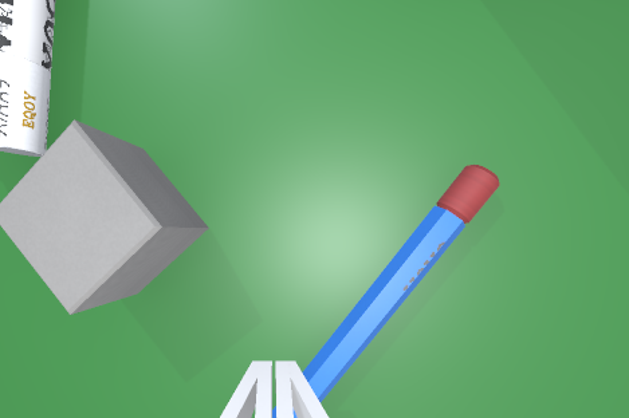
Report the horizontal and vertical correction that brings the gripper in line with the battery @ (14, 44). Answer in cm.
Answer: 7.1 left, 7.3 up
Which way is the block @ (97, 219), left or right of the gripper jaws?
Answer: left
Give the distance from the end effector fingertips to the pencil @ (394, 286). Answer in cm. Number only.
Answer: 3.7
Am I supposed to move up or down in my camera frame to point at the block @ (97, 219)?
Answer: up
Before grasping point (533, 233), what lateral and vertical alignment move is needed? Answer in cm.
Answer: 6.5 right, 2.7 up
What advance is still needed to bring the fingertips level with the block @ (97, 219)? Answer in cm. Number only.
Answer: 0.9
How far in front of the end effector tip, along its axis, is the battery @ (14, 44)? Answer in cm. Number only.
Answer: 4.2
